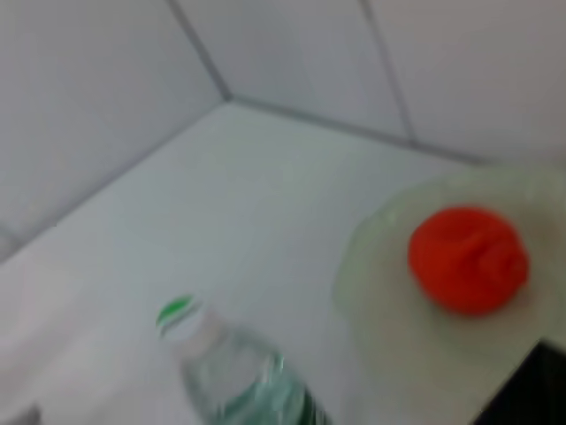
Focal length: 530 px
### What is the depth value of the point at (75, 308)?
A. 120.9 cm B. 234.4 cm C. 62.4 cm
C. 62.4 cm

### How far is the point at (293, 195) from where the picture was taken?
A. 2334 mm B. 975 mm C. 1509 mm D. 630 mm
D. 630 mm

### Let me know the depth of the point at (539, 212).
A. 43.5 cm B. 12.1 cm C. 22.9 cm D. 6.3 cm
A. 43.5 cm

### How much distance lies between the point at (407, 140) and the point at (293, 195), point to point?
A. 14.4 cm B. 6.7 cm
A. 14.4 cm

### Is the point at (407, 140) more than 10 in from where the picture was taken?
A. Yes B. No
A. Yes

